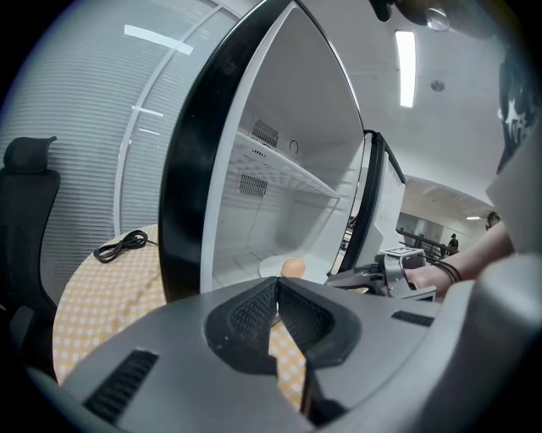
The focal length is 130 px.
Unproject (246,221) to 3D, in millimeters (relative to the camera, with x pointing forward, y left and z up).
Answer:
(343, 74, -16)

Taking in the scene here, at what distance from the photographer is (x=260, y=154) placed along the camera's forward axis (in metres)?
0.136

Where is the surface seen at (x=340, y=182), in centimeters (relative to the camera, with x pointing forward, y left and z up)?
(34.4, -19.8, 10.0)

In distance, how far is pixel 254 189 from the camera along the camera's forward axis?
0.335 meters

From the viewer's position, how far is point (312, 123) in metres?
0.299

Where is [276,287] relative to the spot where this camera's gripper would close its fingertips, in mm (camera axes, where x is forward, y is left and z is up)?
(-10, 5, -7)

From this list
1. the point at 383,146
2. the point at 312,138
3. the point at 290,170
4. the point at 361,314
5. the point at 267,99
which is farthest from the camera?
the point at 312,138

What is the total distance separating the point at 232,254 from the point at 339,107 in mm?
420

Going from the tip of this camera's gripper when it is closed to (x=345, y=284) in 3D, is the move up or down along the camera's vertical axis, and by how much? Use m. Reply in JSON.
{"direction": "down", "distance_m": 0.068}

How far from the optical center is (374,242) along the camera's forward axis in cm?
30.9

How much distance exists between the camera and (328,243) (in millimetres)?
367

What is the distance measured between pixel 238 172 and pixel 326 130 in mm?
280

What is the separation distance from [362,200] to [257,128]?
342 mm

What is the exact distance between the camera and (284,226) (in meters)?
0.463

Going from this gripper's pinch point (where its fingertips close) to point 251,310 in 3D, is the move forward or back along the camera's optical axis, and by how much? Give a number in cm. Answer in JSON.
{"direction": "back", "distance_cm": 3.8}

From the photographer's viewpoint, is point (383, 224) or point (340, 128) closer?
point (340, 128)

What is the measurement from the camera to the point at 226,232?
305 mm

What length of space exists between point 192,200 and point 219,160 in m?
0.025

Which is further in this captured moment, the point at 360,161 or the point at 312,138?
the point at 312,138

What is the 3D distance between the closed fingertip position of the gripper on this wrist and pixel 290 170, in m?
0.140

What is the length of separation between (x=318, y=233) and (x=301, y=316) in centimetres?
33.5

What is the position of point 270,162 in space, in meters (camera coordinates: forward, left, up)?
(0.166, 0.004, 0.073)

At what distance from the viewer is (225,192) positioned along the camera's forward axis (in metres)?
0.278

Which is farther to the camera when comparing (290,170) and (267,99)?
(267,99)

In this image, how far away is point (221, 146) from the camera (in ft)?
0.191

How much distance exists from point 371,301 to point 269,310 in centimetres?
7.5

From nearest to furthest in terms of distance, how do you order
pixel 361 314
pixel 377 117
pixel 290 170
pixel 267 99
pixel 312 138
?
pixel 361 314, pixel 290 170, pixel 267 99, pixel 312 138, pixel 377 117
